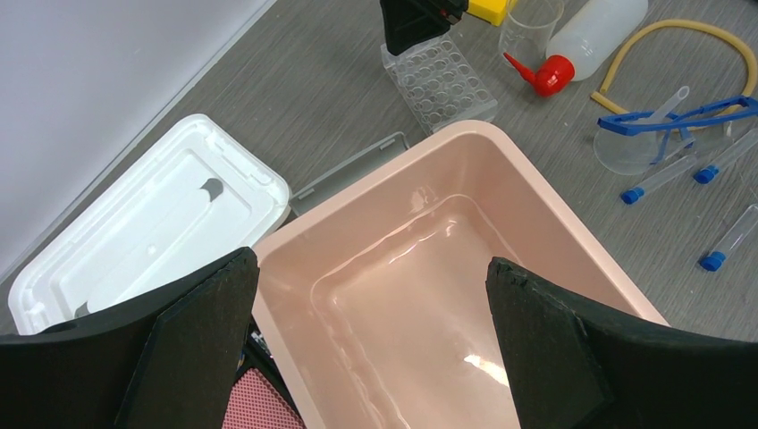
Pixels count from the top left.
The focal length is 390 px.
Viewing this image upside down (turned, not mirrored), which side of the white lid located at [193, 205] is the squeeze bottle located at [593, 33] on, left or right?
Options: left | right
left
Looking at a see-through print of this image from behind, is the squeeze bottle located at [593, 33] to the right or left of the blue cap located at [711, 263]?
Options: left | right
right
